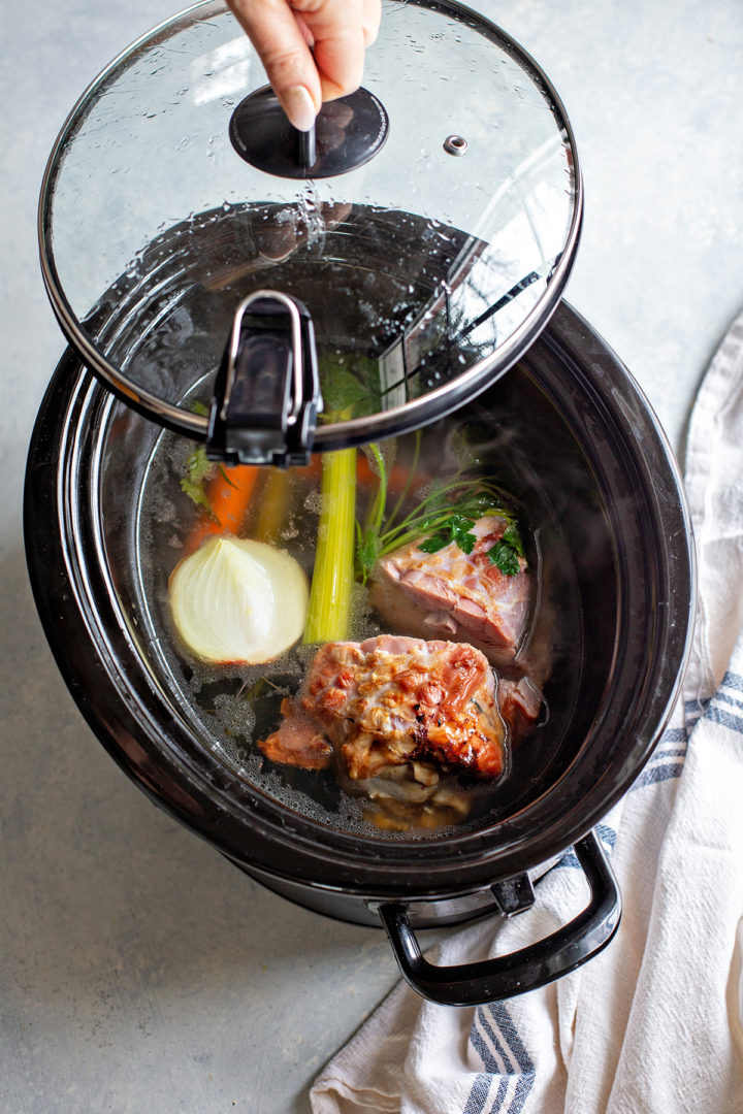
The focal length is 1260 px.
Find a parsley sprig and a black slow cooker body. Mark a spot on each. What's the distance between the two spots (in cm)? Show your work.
Parsley sprig: at (439, 521), depth ≈ 61.9 cm
Black slow cooker body: at (587, 705), depth ≈ 56.8 cm
Gap across the image ≈ 10.5 cm
Depth gap = 61.9 - 56.8 = 5.1 cm
Straight-line distance = sqrt(gap across the image^2 + depth gap^2) = sqrt(10.5^2 + 5.1^2) = 11.7 cm
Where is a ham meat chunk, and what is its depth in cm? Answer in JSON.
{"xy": [394, 711], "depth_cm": 56.2}
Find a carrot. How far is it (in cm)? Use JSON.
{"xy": [224, 503], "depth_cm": 61.6}
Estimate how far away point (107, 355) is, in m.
0.497
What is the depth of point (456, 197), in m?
0.512
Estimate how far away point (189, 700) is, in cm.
57.4
